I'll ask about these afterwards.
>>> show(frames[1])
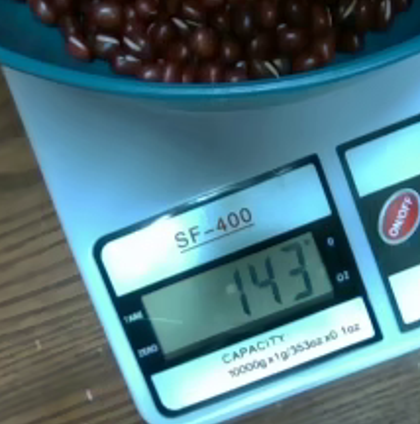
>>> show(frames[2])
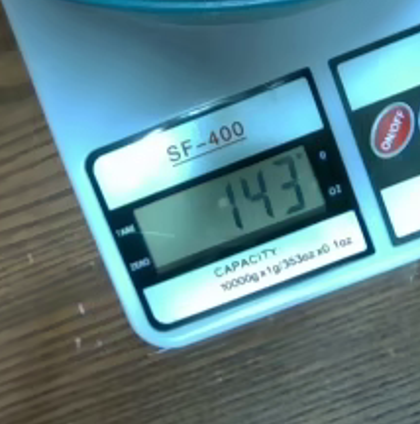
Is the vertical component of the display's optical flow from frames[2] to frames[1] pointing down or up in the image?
down

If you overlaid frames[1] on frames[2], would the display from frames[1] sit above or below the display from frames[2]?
below

